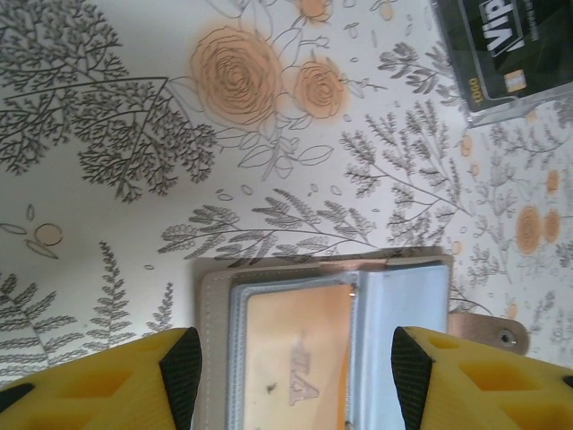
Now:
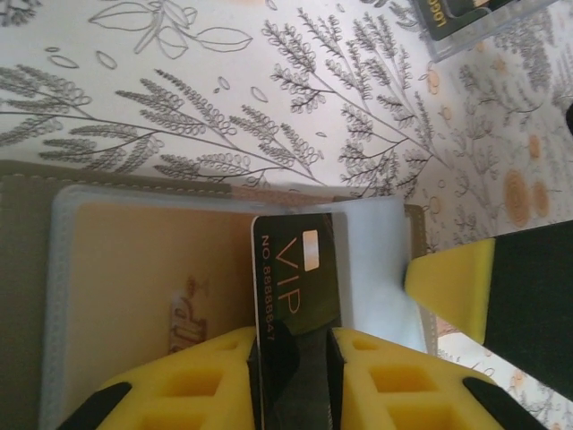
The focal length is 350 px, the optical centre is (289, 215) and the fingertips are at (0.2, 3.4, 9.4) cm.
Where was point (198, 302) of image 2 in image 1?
[306, 342]
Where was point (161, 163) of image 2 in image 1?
[276, 251]
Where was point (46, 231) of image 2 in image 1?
[227, 309]
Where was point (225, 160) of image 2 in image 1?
[313, 242]
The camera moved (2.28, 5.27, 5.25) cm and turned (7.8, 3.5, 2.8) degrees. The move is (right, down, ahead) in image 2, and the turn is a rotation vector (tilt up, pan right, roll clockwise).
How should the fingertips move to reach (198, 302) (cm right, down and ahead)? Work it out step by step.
Same point in image 1: (306, 342)
Lens distortion: small
Without the rotation = (306, 342) rotated by (-7.8, -3.5, -2.8) degrees = (293, 398)
Shift in y = 398 - 302 = 96 px
Pixels from centre = 398 - 215 = 183 px
Depth = (focal length · move down - pixels from centre · move ahead) / shift = (350 · 5.27 - 183 · 5.25) / 96 = (1844.5 - 960.75) / 96 = 883.75 / 96 = 9.2 cm
Right of the camera = (x - centre x) · depth / focal length = (198 - 289) · 9.2 / 350 = -2.4 cm
Down from the camera = (y - centre y) · depth / focal length = (302 - 215) · 9.2 / 350 = 2.3 cm
From the fingertips = (right, down, depth) - fingertips = (-2.4, 2.3, 9.2) - (0.2, 3.4, 9.4) = (-2.6, -1.1, -0.2) cm
Would the fingertips close on that exact spot? maybe
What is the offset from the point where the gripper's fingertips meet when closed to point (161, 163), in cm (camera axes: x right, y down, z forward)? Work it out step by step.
Same point in image 1: (276, 251)
Lens distortion: small
Without the rotation = (276, 251) rotated by (-7.8, -3.5, -2.8) degrees = (257, 302)
Shift in y = 302 - 163 = 139 px
Pixels from centre = 302 - 215 = 87 px
Depth = (focal length · move down - pixels from centre · move ahead) / shift = (350 · 5.27 - 87 · 5.25) / 139 = (1844.5 - 456.75) / 139 = 1387.75 / 139 = 10.0 cm
Right of the camera = (x - centre x) · depth / focal length = (161 - 289) · 10.0 / 350 = -3.7 cm
Down from the camera = (y - centre y) · depth / focal length = (163 - 215) · 10.0 / 350 = -1.5 cm
From the fingertips = (right, down, depth) - fingertips = (-3.7, -1.5, 10.0) - (0.2, 3.4, 9.4) = (-3.9, -4.9, 0.6) cm
Would the fingertips close on that exact spot? no
